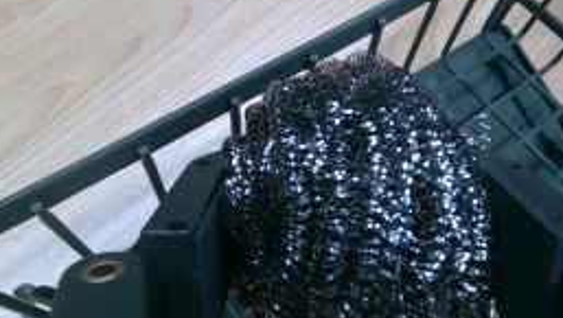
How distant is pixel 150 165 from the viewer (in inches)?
4.70

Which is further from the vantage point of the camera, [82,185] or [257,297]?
[82,185]

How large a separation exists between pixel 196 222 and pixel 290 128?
0.02 m

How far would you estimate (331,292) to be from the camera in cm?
7.3

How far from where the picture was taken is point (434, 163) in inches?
3.01

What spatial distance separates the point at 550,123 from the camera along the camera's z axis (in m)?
0.22

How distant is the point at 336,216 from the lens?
0.07 meters

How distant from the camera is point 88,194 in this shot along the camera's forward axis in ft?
0.72

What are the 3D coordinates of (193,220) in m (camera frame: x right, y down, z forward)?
(-0.013, 0.010, 0.075)

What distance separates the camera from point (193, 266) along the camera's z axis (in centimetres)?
7.2

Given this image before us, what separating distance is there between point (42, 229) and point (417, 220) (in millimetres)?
187

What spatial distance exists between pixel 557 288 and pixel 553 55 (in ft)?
0.84

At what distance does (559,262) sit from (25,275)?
20.3 centimetres

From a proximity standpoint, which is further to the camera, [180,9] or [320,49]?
[180,9]

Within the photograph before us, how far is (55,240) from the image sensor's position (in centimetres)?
21.0

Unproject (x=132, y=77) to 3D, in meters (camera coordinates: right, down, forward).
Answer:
(-0.076, -0.042, 0.250)

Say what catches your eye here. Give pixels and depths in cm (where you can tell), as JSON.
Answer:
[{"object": "dark wire basket", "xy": [115, 152]}, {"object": "dark steel-wool scourer", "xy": [358, 216], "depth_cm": 7.2}]

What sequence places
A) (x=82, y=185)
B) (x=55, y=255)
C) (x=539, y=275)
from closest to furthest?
1. (x=539, y=275)
2. (x=82, y=185)
3. (x=55, y=255)
